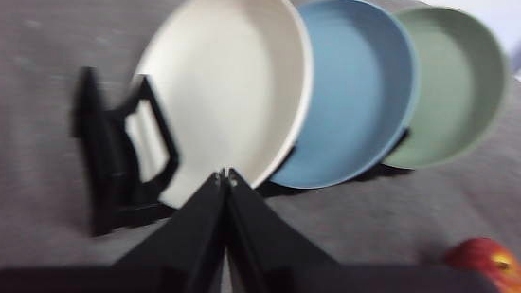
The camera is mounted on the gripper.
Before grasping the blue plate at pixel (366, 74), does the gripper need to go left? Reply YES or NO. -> NO
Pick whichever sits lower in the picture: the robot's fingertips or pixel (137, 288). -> Pixel (137, 288) is lower in the picture.
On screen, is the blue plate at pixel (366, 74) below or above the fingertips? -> The blue plate at pixel (366, 74) appears above the fingertips in the shot.
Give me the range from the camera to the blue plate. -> Roughly 42.9 centimeters from the viewpoint.
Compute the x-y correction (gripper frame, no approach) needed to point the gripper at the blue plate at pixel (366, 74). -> It's 13.9 centimeters right and 5.9 centimeters down.
